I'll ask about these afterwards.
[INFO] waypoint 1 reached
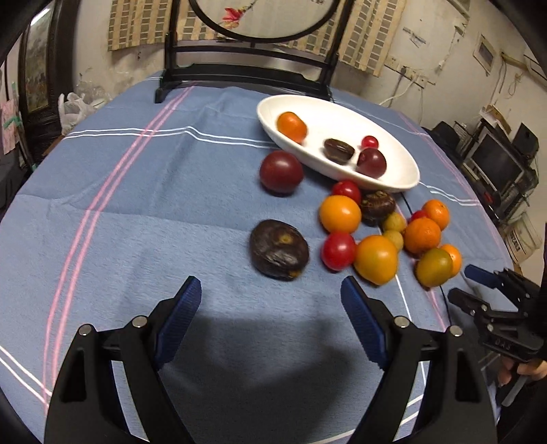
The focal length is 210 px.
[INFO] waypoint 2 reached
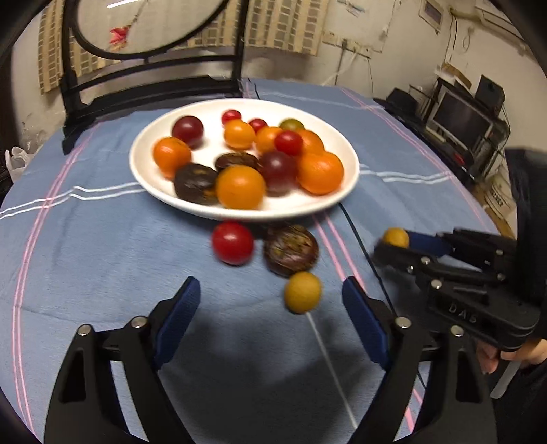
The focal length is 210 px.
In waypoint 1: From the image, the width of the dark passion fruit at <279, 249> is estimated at forty-four millimetres.
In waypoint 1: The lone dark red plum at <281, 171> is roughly forty-one millimetres across.
